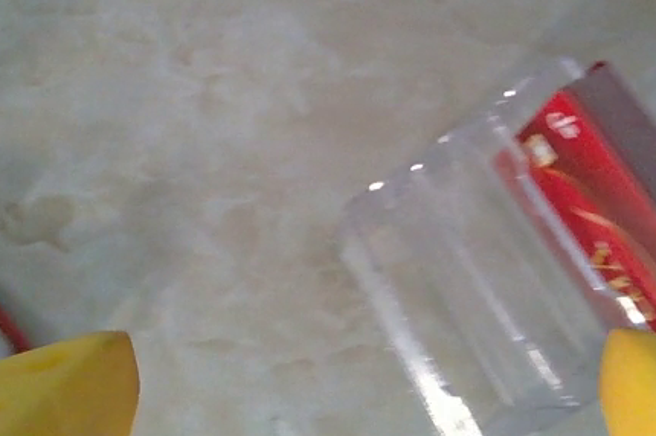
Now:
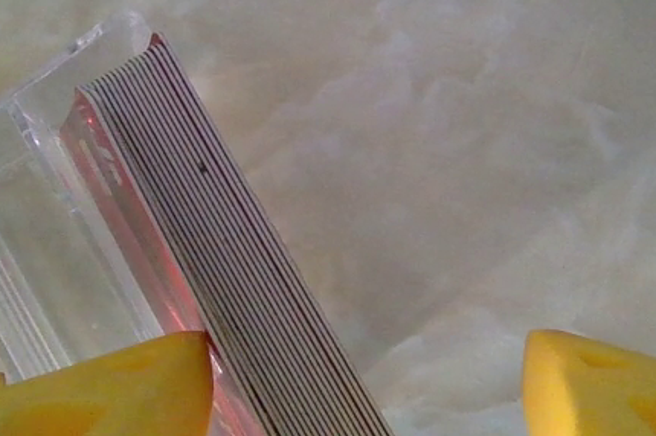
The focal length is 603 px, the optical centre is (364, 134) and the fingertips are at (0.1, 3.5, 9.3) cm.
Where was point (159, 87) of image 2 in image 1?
[608, 87]
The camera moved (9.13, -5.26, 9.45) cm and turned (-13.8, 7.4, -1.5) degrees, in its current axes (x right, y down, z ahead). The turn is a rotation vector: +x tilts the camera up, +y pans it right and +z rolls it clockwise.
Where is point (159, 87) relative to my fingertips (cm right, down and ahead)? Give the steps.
In image 1: (608, 87)
Lens distortion: small
With the camera's turn undone = (608, 87) rotated by (13.8, -7.4, 1.5) degrees = (533, -54)
Shift in x = 533 - 159 = 374 px
Pixels from centre = 533 - 364 = 169 px
Depth = (focal length * move right - pixels from centre * move ahead) / shift = (603 * 9.13 - 169 * 9.45) / 374 = (5505.39 - 1597.05) / 374 = 3908.34 / 374 = 10.5 cm
Right of the camera = (x - centre x) * depth / focal length = (159 - 364) * 10.5 / 603 = -3.6 cm
Down from the camera = (y - centre y) * depth / focal length = (87 - 134) * 10.5 / 603 = -0.8 cm
Offset = (right, down, depth) - fingertips = (-3.6, -0.8, 10.5) - (0.1, 3.5, 9.3) = (-3.7, -4.3, 1.2) cm
Between the fingers? no
